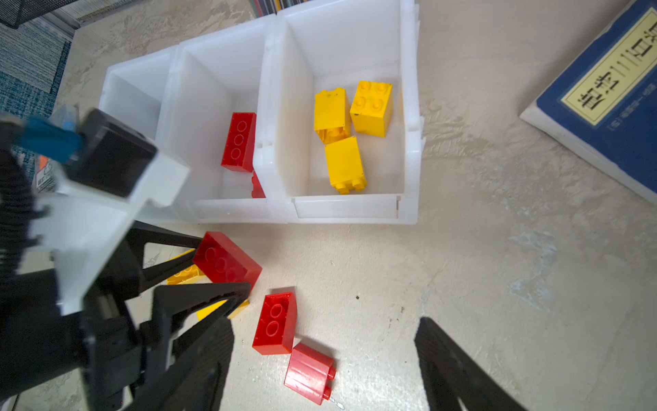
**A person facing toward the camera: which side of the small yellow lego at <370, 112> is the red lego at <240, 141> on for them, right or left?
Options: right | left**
right

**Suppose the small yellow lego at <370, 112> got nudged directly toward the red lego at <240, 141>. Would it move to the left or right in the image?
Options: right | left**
left

